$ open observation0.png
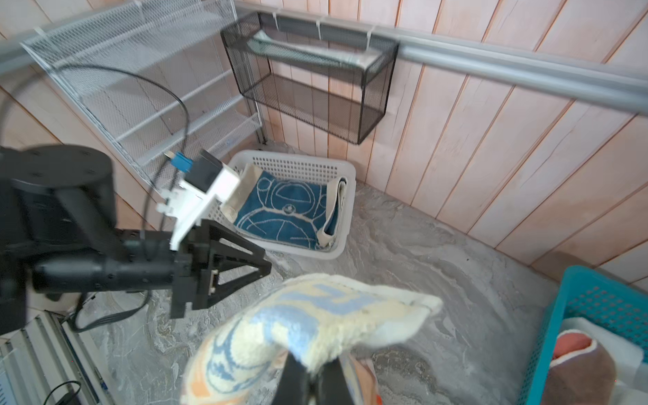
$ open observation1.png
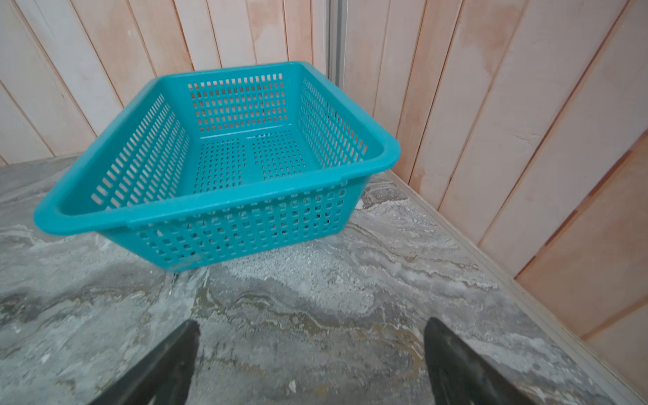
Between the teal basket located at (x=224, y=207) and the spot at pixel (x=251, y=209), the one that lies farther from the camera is the spot at pixel (x=251, y=209).
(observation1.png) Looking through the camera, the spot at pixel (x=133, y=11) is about 35 cm away.
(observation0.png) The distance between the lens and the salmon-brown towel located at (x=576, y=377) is 39 cm.
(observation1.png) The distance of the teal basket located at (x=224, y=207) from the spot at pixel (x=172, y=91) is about 34 cm.
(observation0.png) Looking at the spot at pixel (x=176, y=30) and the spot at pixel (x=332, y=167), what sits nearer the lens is the spot at pixel (x=176, y=30).
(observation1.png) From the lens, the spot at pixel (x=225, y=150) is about 39 cm away.
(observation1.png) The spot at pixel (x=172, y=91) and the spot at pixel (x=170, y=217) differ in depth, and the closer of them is the spot at pixel (x=170, y=217).
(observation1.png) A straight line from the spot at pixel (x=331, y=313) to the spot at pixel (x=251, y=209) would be 11 cm long.
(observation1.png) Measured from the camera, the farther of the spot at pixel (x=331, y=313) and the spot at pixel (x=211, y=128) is the spot at pixel (x=211, y=128).
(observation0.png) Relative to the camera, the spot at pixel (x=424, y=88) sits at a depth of 46 cm.
